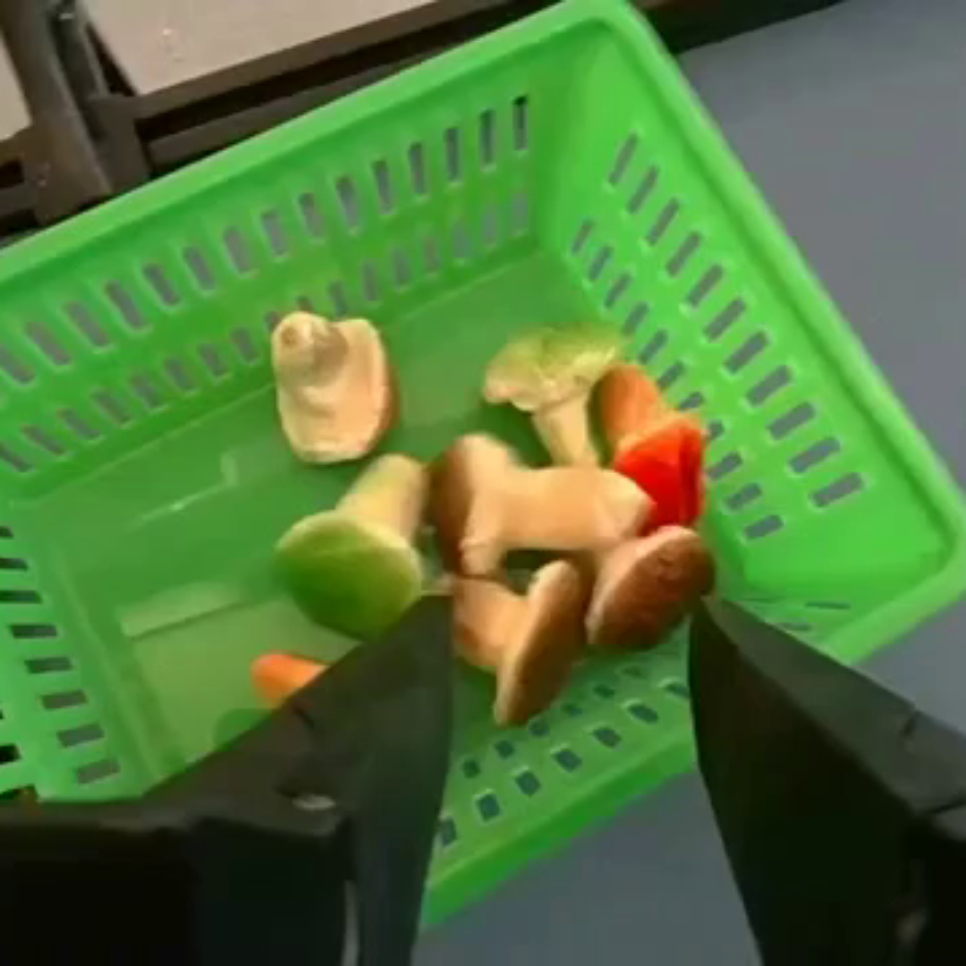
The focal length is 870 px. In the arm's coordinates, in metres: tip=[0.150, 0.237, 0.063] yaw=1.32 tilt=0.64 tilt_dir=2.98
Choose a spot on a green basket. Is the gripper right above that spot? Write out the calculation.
Green basket: at (809, 403)
Going straight down, the gripper lands at: (568, 674)
Offset right in the picture ≈ 0.040 m
Offset up in the picture ≈ 0.042 m
Picture right, in the arm's axes = (cos(yaw), sin(yaw)) = (cos(1.32), sin(1.32)) = (0.248, 0.969)
Picture up, in the arm's axes = (-sin(yaw), cos(yaw)) = (-0.969, 0.248)
Move = offset right × picture right + offset up × picture up = 0.040 × (0.248, 0.969) + 0.042 × (-0.969, 0.248) = (-0.031, 0.049) m
Goal = tip + move = (0.150, 0.237) + (-0.031, 0.049) = (0.119, 0.286) m
Distance to move = √((-0.031)² + 0.049²) = 0.058 m
Lined up (within 0.02 m)? 0.058 ≥ 0.02, so no
